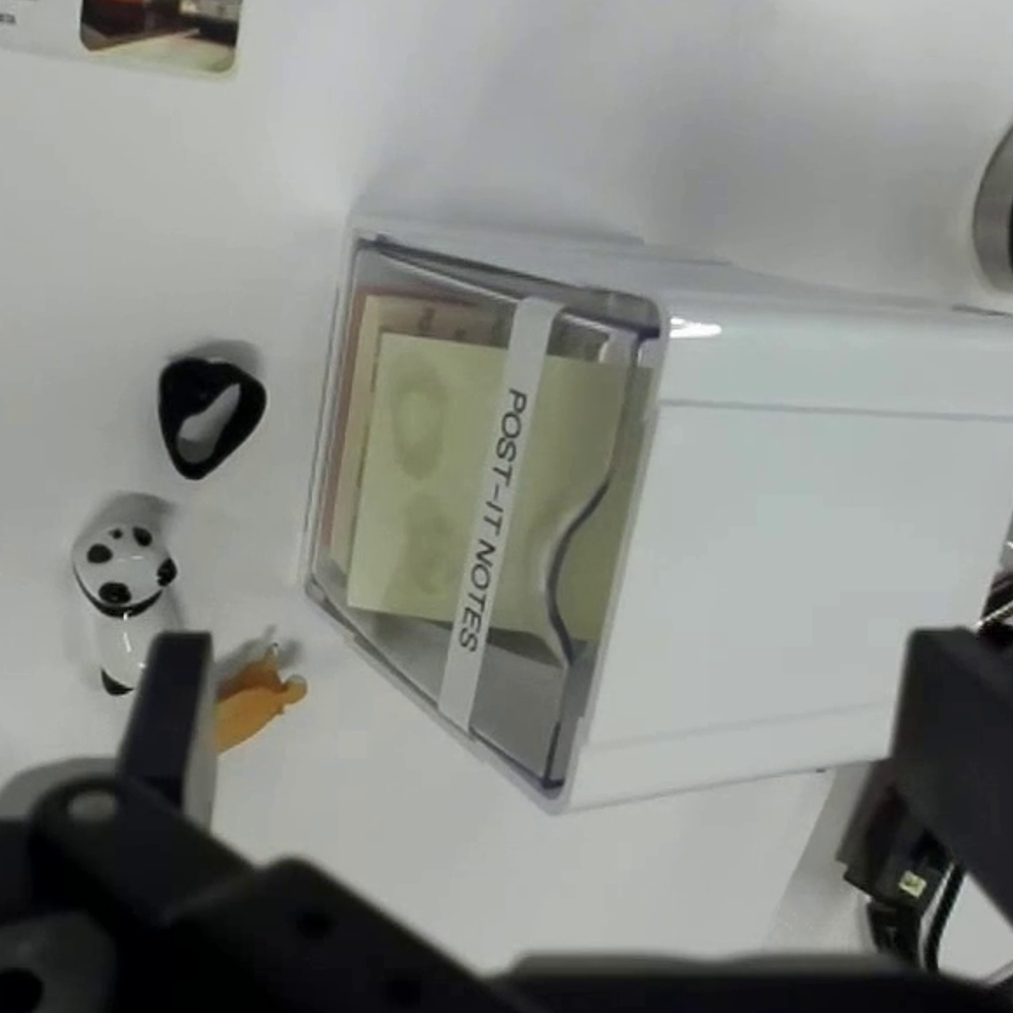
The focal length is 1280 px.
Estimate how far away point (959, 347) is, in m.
0.275
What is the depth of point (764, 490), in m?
0.262
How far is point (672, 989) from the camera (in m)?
0.094
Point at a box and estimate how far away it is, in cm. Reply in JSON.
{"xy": [670, 455], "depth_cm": 24.7}
